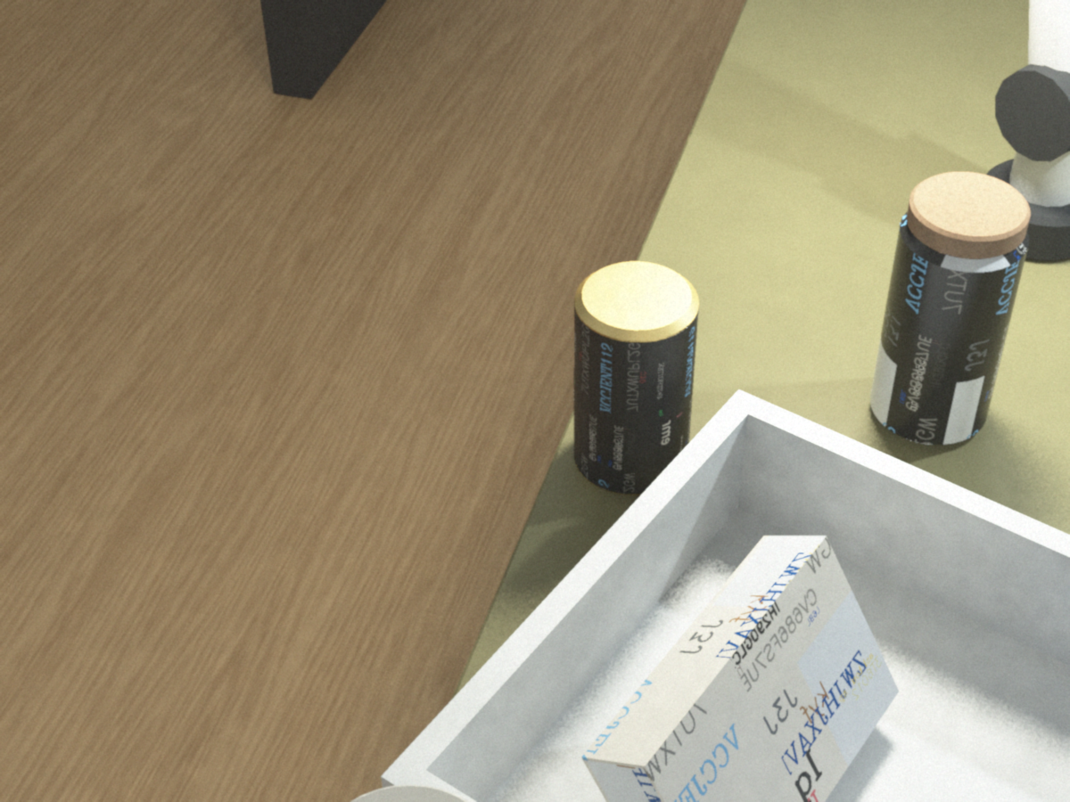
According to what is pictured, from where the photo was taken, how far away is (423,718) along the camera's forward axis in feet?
5.53

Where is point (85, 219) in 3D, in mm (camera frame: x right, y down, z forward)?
(-664, -268, 2358)

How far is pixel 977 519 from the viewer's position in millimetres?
789

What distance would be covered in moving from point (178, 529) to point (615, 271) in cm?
115.4

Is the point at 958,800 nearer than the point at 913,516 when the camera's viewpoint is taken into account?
Yes

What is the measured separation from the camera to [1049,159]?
100.8cm

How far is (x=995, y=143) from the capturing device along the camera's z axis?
116.4 cm

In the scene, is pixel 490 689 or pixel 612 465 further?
pixel 612 465

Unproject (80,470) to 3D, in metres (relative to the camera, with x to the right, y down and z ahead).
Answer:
(-0.560, 0.086, 1.967)

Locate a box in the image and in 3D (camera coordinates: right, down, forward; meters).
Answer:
(753, 691), at (0.096, 0.127, 0.699)

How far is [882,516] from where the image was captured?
2.715 feet

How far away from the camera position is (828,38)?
1278mm

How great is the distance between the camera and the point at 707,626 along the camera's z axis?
72.0cm

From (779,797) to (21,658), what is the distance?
1247 mm

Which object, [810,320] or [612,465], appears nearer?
[612,465]

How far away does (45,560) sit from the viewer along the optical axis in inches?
73.17

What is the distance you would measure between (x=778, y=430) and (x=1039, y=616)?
0.16 m

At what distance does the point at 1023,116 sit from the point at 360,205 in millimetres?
1483
